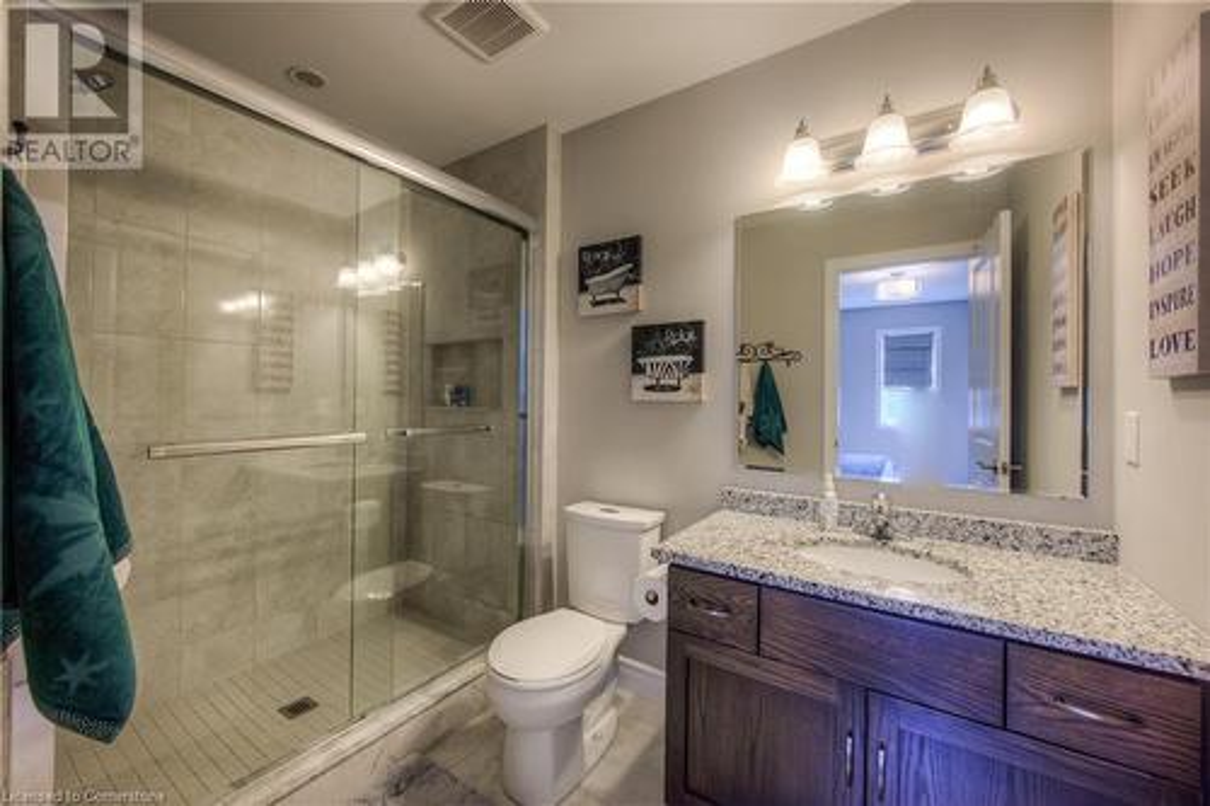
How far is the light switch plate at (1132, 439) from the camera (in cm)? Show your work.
Endpoints: (1131, 410), (1132, 467)
Real span ~ 13.4 cm
Span in pixels = sqrt((1132 - 1131)**2 + (467 - 410)**2) = 57 px
Focal length ~ 490 px
Depth = focal length * real span / span in pixels = 490 * 13.4 / 57 = 115.2 cm
